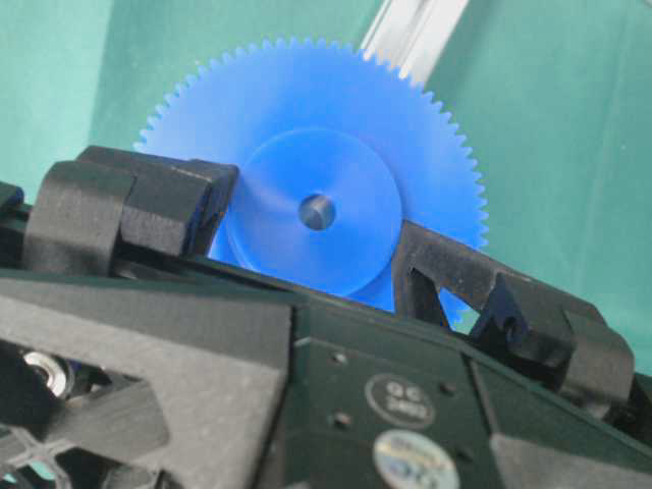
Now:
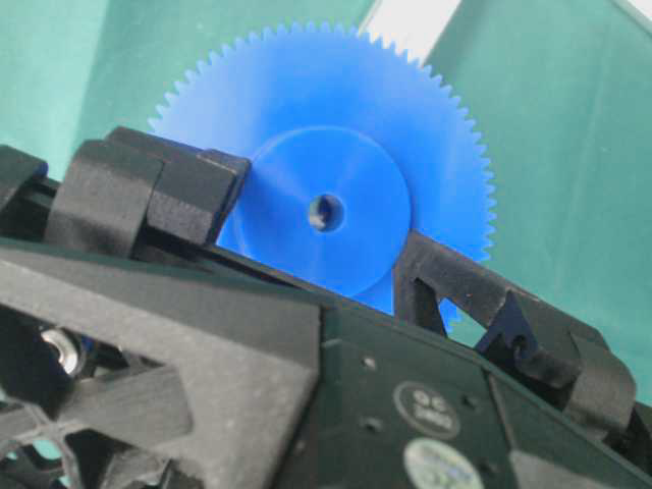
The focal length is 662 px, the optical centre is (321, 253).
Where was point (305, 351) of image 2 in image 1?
moved
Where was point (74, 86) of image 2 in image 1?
[82, 99]
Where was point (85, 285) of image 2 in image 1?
moved
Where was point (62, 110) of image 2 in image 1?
[70, 124]
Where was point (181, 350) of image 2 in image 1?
moved
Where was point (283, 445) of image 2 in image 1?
moved
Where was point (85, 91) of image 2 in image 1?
[92, 104]
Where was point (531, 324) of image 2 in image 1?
on the gripper
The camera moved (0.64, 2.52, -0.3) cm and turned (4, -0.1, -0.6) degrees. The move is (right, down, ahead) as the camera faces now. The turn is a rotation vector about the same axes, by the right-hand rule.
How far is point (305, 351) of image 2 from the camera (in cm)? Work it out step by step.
Match in image 1: it moved, so can't triangulate
Depth by eye ≈ 9.4 cm
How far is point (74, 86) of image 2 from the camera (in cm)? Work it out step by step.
Match in image 1: (82, 99)
Lens distortion: small
With the camera's turn undone = (82, 99) rotated by (-4, 0.1, 0.6) degrees = (88, 145)
Parallax in y = 145 − 86 = 59 px
Pixels from centre = 145 − 253 = -108 px
Depth = (focal length × move down − pixels from centre × move ahead) ÷ parallax = (662 × 2.52 − (-108) × (-0.3)) ÷ 59 = (1668.24 − 32.4) ÷ 59 = 1635.84 ÷ 59 = 27.7 cm
